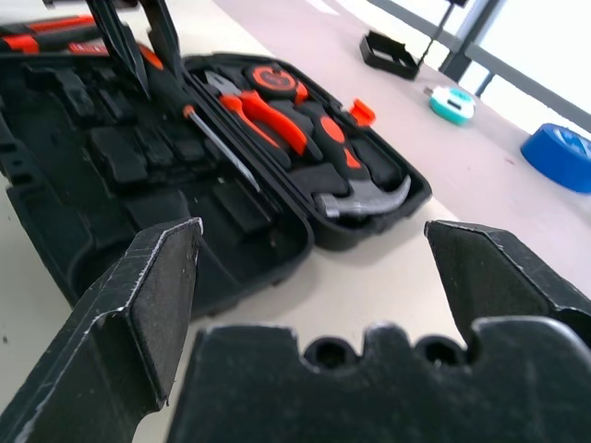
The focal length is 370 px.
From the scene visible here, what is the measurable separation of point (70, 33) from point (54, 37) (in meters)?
0.02

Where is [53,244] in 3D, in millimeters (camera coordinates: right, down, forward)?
(-114, 12, 173)

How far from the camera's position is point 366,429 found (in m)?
0.04

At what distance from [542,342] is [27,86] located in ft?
1.11

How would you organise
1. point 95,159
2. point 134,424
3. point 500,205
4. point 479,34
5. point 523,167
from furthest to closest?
point 479,34 → point 523,167 → point 500,205 → point 95,159 → point 134,424

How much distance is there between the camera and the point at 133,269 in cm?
6.6

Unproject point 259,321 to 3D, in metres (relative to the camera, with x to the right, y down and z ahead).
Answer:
(-0.018, 0.058, 0.205)

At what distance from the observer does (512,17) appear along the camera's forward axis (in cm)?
75.6

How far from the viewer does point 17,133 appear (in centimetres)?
23.6

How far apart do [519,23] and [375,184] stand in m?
0.71

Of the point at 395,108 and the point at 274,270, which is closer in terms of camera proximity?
the point at 274,270

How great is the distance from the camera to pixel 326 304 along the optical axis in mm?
228

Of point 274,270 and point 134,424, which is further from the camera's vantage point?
point 274,270

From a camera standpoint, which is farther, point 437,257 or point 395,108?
point 395,108

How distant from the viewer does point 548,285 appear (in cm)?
6.1

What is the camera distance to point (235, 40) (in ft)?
1.61

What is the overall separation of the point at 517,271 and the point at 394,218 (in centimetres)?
20.8

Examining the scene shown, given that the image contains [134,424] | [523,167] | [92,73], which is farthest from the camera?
[523,167]

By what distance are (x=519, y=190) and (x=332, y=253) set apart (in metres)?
0.32

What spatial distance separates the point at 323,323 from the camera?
21.8cm

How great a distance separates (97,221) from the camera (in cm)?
19.9

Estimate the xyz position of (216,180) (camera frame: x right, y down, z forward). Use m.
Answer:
(-0.052, -0.027, 0.256)

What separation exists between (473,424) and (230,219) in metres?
0.21
